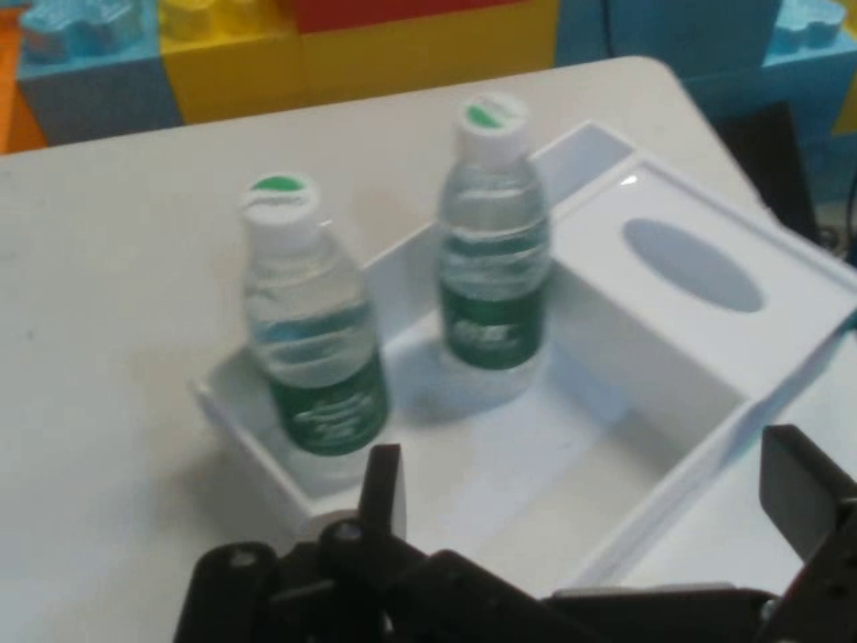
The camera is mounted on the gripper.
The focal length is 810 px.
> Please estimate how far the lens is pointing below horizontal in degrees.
51
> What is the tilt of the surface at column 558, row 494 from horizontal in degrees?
1
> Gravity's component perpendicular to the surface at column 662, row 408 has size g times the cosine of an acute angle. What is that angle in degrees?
89
